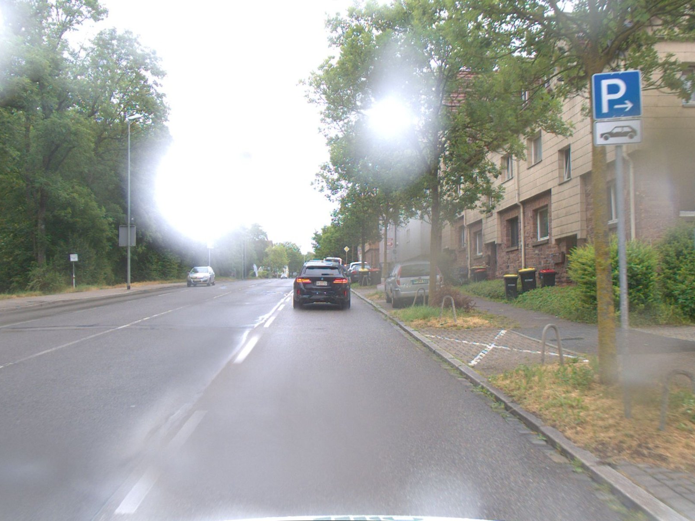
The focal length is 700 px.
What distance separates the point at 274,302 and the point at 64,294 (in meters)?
15.3

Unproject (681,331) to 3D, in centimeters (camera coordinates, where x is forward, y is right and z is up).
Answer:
(1328, 625, -127)

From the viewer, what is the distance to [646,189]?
1833cm

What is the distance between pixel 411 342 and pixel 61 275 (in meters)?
34.8

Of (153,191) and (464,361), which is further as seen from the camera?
(153,191)

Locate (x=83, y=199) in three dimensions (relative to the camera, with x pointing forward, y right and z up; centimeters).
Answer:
(4192, -1592, 352)

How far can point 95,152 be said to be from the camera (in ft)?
166

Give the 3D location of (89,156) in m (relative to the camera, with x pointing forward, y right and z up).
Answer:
(49.01, -18.16, 6.95)

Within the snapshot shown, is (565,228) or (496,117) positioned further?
(565,228)

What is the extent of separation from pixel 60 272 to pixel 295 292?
26.4m

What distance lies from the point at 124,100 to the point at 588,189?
3722 cm

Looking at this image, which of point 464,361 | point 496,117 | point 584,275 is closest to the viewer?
point 464,361

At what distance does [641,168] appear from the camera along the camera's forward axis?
18.4m

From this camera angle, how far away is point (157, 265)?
63971 millimetres

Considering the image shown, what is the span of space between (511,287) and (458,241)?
16839 millimetres

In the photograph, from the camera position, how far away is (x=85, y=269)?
145 ft

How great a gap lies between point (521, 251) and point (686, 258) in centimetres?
1268

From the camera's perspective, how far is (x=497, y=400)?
26.4 ft

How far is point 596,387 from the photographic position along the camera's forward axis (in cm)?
739

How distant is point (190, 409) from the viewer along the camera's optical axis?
720cm

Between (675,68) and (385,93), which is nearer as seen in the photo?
(675,68)

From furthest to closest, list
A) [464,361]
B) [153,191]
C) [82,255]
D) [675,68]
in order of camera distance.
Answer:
[153,191] → [82,255] → [464,361] → [675,68]

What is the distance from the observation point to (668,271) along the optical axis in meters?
16.5
